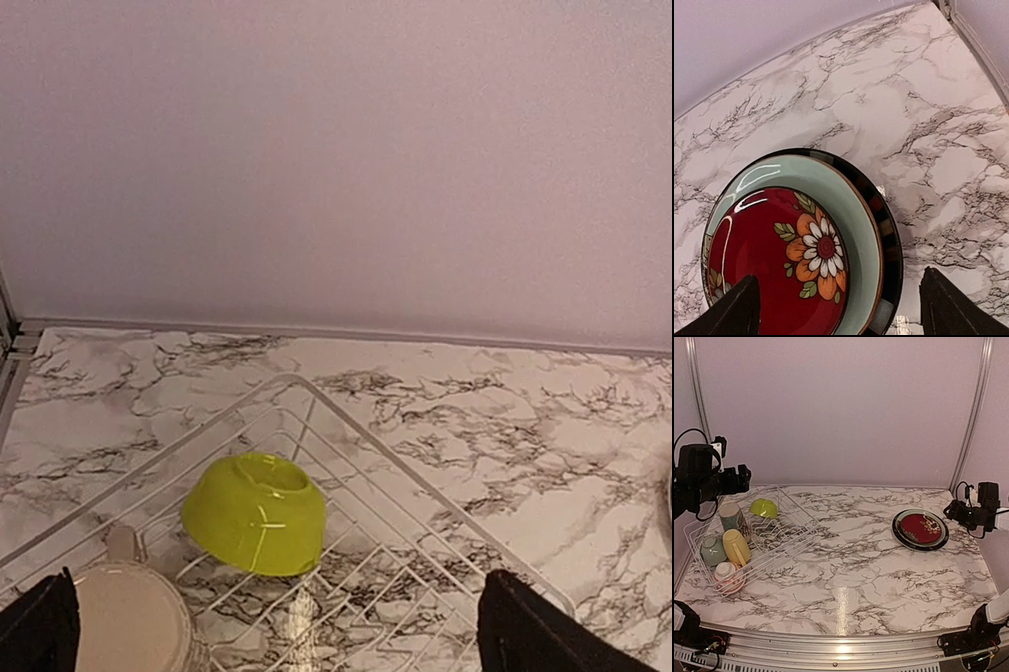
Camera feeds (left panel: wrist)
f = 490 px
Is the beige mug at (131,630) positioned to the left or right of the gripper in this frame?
Left for the beige mug at (131,630).
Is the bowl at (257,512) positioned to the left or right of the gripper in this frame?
Left for the bowl at (257,512).
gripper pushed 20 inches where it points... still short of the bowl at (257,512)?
No.
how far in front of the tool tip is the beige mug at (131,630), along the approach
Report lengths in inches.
Something like 2.6 inches.
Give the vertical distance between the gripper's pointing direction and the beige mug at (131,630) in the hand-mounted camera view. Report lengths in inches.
Nudge it 4.7 inches down.
